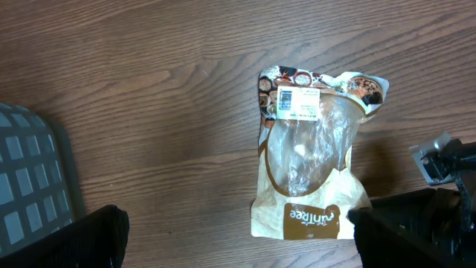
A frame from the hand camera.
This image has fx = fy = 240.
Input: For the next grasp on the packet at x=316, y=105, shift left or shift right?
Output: Right.
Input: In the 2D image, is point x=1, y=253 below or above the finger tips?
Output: Below.
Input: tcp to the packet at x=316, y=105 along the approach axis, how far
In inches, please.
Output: 7.6 in.
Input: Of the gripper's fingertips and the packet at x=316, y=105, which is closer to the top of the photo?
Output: The packet at x=316, y=105.
